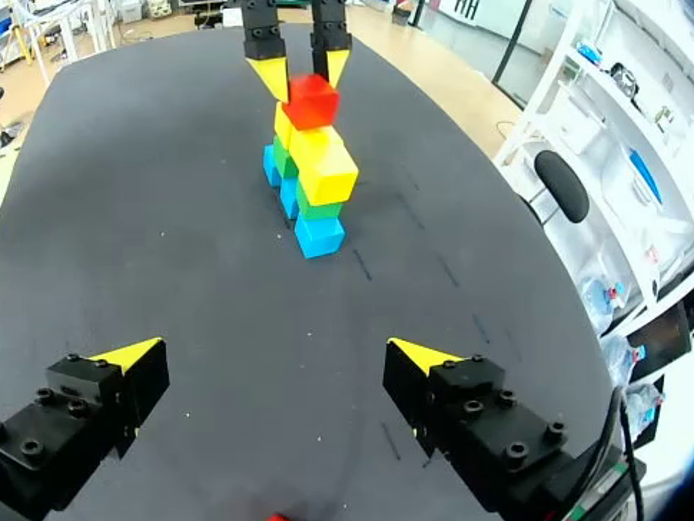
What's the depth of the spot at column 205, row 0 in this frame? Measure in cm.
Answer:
about 172.7 cm
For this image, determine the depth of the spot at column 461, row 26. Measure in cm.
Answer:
about 259.7 cm
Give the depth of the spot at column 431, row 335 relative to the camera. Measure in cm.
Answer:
about 25.1 cm
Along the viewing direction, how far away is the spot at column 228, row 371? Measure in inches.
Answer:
about 7.6 in
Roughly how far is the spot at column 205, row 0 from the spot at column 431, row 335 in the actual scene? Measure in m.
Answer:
about 3.065 m
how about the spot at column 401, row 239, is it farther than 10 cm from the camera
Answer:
yes
